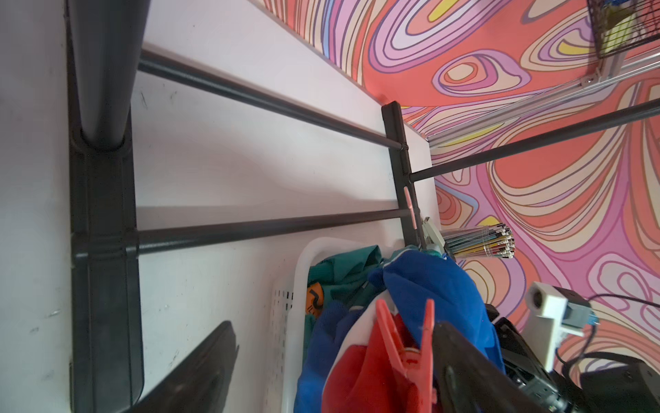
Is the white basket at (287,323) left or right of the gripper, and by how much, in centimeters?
4 centimeters to the left

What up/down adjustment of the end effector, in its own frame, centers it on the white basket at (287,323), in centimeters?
8 centimeters down

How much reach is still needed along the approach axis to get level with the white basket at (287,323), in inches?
3 inches

